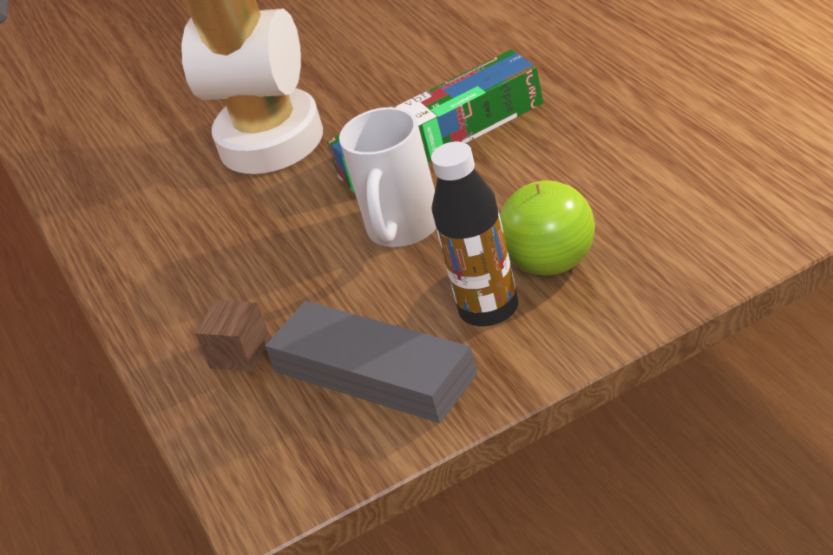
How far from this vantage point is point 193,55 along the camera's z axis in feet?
4.451

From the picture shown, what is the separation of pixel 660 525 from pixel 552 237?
0.932 meters

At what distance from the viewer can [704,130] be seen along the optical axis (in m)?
1.318

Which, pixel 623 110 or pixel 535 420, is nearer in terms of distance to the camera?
pixel 535 420

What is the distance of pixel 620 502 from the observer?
2041mm

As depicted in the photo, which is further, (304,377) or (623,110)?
(623,110)

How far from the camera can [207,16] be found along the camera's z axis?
1316mm

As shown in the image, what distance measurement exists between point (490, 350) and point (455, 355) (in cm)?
4.8

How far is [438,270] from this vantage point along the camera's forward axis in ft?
4.096

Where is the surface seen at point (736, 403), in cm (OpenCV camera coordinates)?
(45.5, 18.0, 213.3)

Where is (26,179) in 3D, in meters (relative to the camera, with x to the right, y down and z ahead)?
(-0.389, -0.097, 1.494)

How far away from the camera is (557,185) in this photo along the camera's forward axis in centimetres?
119.0

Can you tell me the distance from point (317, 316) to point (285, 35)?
0.315 meters

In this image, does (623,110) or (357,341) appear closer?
(357,341)

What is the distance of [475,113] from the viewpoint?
1368 mm

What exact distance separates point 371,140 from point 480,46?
0.266 meters

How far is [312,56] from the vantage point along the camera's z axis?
5.112 ft

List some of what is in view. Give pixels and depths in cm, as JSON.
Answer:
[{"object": "bottle", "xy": [471, 238], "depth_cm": 112.7}, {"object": "block", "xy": [232, 336], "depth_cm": 117.9}]
